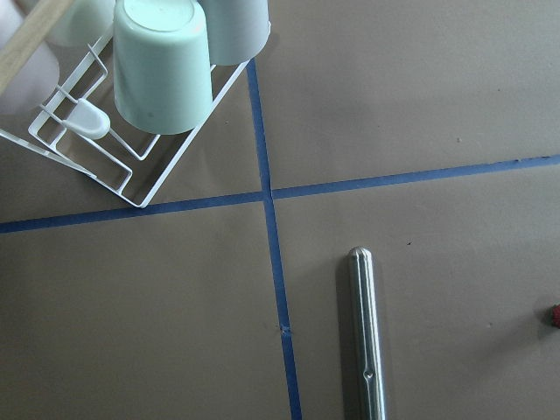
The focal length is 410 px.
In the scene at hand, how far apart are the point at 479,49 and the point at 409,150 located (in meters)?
0.136

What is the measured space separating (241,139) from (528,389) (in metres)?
0.382

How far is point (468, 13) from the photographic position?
436mm

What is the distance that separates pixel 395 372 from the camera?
0.399m

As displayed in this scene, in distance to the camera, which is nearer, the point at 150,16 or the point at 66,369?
the point at 150,16

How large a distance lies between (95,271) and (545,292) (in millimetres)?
450

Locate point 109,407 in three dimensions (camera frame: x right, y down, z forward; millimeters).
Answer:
(-160, 183, 380)

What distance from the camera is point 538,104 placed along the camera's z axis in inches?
17.01

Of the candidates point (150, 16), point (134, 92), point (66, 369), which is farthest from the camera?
point (66, 369)

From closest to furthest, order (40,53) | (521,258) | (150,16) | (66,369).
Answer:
(150,16)
(40,53)
(66,369)
(521,258)

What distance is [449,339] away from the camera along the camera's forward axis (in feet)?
1.330

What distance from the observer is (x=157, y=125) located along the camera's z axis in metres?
0.304

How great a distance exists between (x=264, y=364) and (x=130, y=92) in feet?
0.885

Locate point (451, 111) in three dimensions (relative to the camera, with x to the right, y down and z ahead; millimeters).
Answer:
(178, -106, 426)

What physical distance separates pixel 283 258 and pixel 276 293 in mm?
35

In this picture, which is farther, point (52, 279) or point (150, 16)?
point (52, 279)

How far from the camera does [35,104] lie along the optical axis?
324mm

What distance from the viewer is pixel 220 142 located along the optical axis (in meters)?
0.408

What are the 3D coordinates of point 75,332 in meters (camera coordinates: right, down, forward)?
(-0.193, 0.114, 0.384)

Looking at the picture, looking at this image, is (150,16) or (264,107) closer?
(150,16)

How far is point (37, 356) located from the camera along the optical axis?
380mm

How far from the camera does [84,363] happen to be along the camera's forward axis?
0.382 m

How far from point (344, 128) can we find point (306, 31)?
10.9cm
